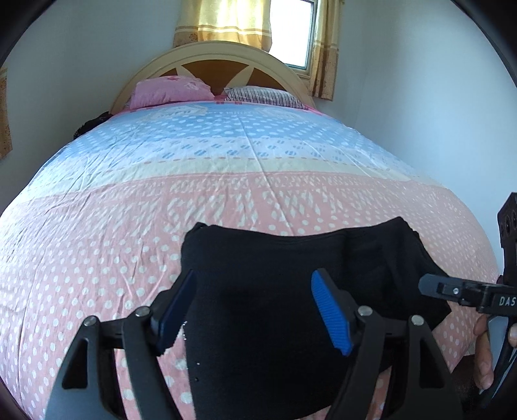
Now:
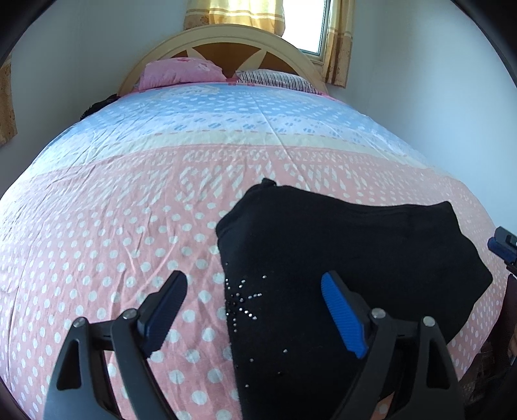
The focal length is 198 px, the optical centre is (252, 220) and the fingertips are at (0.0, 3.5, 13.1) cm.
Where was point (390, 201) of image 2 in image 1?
[364, 222]
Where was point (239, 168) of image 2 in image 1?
[221, 198]
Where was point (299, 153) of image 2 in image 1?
[278, 178]
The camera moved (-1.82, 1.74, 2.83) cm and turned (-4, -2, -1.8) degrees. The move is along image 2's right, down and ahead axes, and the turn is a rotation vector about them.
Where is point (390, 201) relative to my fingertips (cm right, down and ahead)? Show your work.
Match in image 1: (364, 222)
Lens distortion: too large to triangulate
Estimated depth ≈ 24.3 cm
Right of the camera ≈ 20.6 cm
Down from the camera ≈ -2.8 cm
From the fingertips = (right, down, depth) - fingertips = (20.6, -2.8, 24.3) - (0.0, 3.5, 13.1) = (20.6, -6.3, 11.2) cm
Between the fingers? no
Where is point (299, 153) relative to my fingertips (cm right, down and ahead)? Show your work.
Match in image 1: (278, 178)
Lens distortion: too large to triangulate
Estimated depth ≈ 33.3 cm
Right of the camera ≈ 8.4 cm
Down from the camera ≈ -12.0 cm
From the fingertips = (right, down, depth) - fingertips = (8.4, -12.0, 33.3) - (0.0, 3.5, 13.1) = (8.4, -15.5, 20.2) cm
Between the fingers? no
